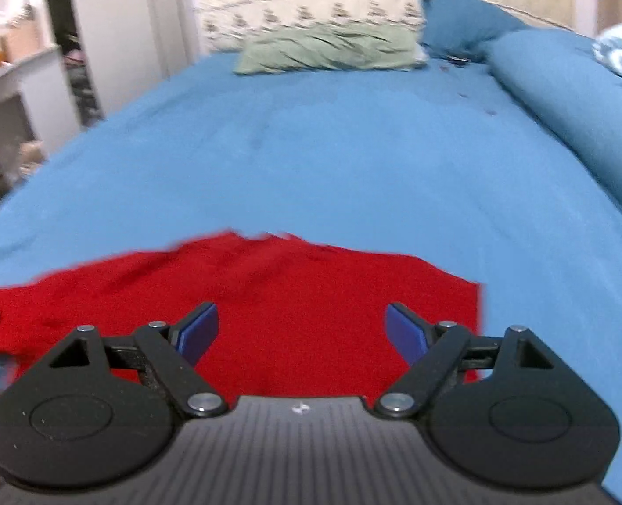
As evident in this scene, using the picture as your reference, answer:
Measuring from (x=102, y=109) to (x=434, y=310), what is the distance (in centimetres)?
130.5

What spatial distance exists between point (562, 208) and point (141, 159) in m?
0.702

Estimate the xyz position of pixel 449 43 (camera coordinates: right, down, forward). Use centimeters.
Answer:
(51.8, -75.4, 93.7)

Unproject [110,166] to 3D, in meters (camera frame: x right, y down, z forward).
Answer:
(-0.387, -0.162, 0.531)

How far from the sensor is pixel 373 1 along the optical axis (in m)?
1.016

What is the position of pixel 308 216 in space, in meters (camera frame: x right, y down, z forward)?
(-0.003, -0.042, 0.378)

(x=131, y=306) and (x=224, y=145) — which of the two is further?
(x=224, y=145)

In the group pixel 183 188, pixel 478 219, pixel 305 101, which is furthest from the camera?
pixel 305 101

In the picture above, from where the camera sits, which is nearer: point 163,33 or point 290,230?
point 290,230

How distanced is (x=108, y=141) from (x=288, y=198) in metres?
0.542

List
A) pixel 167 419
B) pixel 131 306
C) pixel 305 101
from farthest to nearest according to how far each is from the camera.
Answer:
pixel 305 101, pixel 131 306, pixel 167 419

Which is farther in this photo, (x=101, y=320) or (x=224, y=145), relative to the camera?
(x=224, y=145)

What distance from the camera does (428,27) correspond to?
97.8cm

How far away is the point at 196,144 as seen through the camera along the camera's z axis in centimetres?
56.8

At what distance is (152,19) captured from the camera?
109.4 cm

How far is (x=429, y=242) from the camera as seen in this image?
0.333 meters

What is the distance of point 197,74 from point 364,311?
3.862 feet

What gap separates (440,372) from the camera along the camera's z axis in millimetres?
69

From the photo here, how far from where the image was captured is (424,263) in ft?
0.998

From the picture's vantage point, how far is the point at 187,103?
31.28 inches

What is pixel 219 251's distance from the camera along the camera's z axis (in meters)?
0.330

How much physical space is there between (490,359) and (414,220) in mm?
297

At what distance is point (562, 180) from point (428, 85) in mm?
575
